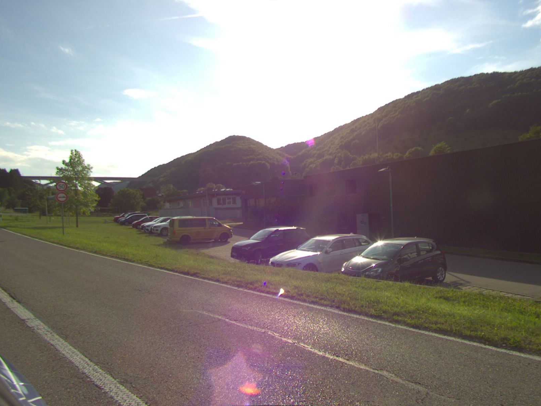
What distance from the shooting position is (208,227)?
25186 millimetres

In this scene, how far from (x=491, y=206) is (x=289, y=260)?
13428 millimetres

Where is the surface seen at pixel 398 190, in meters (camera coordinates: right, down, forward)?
(9.09, -0.88, 23.71)

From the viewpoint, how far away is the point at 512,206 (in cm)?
1772

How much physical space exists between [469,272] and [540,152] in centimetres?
842

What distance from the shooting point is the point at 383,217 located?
25.0 m

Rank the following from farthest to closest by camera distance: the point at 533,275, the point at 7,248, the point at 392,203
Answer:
the point at 392,203
the point at 7,248
the point at 533,275

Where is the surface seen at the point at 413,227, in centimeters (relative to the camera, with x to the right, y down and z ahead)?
(973, 162, 2284)

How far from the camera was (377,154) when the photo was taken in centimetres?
3941

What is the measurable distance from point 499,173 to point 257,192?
90.3 ft

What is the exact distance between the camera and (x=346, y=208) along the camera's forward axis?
28.3 m

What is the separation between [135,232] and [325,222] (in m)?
20.8

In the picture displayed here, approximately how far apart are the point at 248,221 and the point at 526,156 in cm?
3246

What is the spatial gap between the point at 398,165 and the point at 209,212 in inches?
1772

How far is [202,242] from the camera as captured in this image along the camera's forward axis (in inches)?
1061

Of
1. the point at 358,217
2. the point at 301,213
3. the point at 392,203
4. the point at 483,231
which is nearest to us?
the point at 483,231

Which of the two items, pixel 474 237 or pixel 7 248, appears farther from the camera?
pixel 474 237

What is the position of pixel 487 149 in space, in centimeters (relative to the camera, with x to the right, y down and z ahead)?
(1209, -292, 1859)

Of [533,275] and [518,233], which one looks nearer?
[533,275]

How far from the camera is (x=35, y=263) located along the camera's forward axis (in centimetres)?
940

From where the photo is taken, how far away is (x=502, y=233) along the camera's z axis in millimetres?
18073

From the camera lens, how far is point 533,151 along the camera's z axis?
54.8 ft

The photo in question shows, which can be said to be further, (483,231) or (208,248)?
(208,248)
